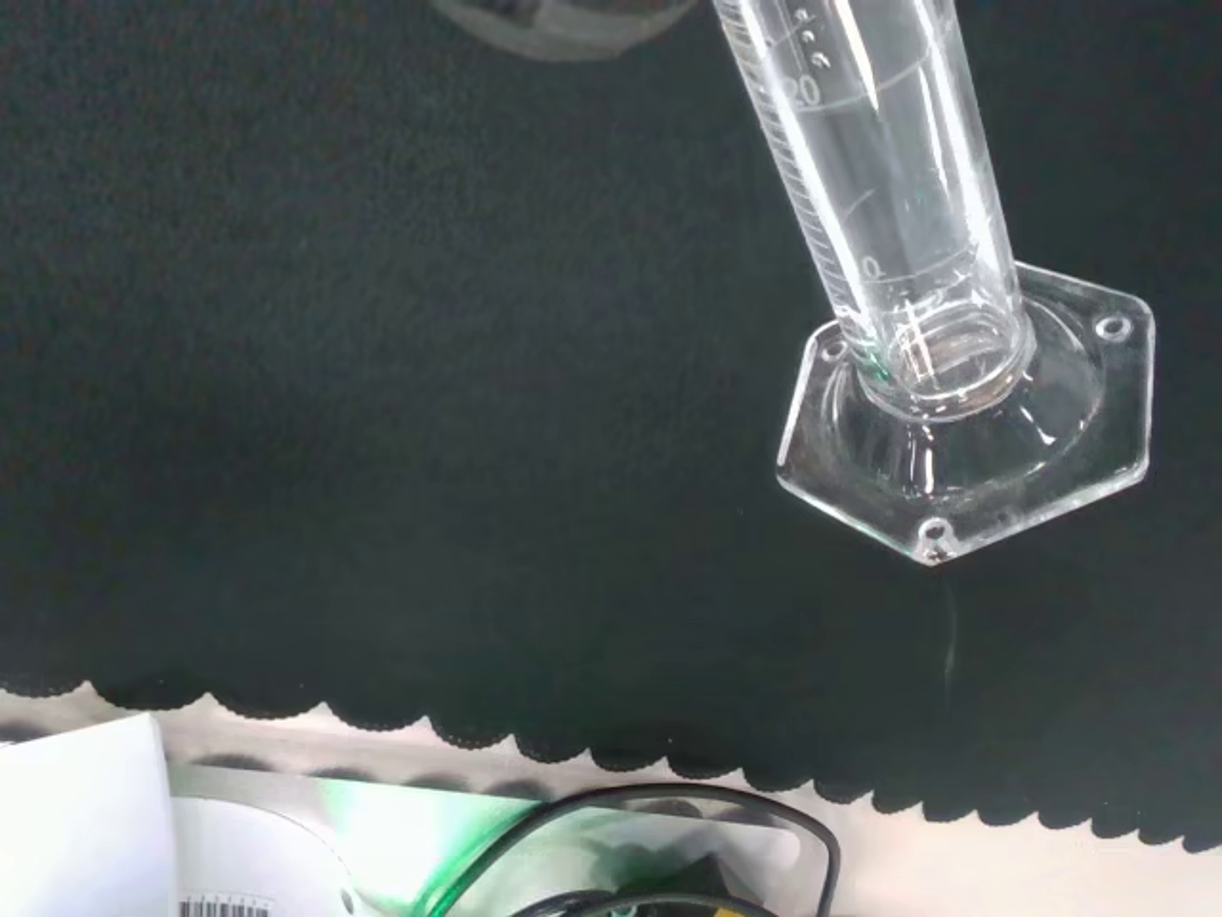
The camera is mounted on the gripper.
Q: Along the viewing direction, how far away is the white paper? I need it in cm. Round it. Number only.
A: 34
